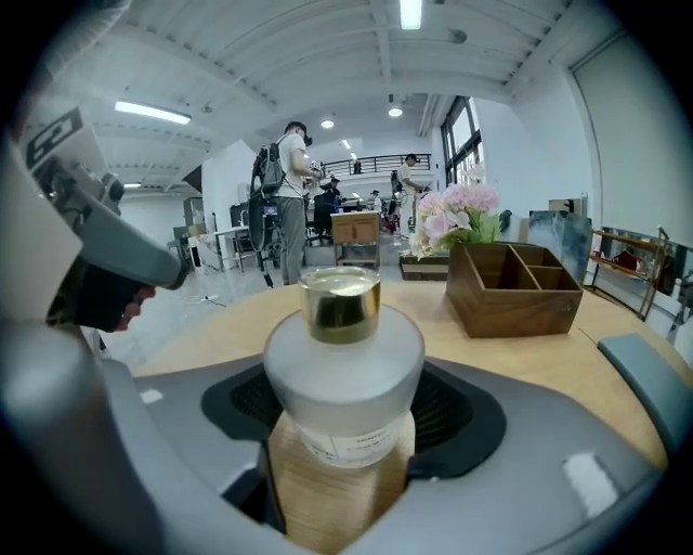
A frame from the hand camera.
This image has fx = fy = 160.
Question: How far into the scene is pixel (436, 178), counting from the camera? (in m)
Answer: 5.198 m

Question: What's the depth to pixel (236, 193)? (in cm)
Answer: 366.1 cm

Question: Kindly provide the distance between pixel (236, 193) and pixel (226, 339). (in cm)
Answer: 503.6 cm

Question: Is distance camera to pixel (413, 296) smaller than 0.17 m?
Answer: no

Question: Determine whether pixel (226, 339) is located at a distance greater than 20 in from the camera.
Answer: no

